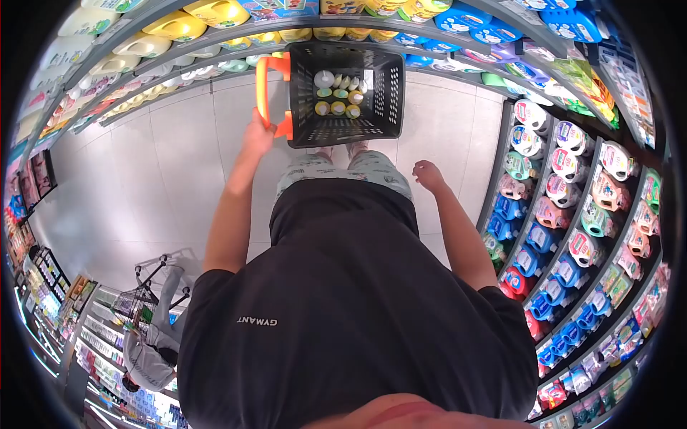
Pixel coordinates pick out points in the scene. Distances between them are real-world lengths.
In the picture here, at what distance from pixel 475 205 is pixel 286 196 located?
1.778 metres

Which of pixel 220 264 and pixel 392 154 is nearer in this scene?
pixel 220 264

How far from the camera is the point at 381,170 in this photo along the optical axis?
2.196 ft

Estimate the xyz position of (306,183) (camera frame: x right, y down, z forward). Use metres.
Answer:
(-0.090, -0.076, 0.562)

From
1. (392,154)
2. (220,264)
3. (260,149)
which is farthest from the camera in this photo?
(392,154)

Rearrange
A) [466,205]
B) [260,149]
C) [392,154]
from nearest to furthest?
[260,149], [392,154], [466,205]

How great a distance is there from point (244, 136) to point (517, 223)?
202.2 cm

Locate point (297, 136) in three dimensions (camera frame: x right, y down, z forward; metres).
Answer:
(-0.157, -0.279, 0.764)

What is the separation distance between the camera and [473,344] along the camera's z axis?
0.171 meters

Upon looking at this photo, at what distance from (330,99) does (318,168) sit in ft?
2.330

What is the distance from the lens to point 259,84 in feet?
1.413

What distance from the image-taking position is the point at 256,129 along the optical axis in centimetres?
43.6

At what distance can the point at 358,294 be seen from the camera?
225 mm

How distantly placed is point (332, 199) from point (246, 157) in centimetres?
20.5

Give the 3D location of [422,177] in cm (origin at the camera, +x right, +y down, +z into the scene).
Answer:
(23.3, -10.0, 59.6)

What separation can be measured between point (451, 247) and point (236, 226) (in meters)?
0.461

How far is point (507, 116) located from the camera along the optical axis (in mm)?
1247

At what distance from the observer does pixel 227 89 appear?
112.8 centimetres

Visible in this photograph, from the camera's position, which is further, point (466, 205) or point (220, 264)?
point (466, 205)

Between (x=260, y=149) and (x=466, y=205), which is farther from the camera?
(x=466, y=205)

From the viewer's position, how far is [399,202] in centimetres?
55.3

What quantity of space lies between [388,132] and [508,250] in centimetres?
162.0

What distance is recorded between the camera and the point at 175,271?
172.3 centimetres
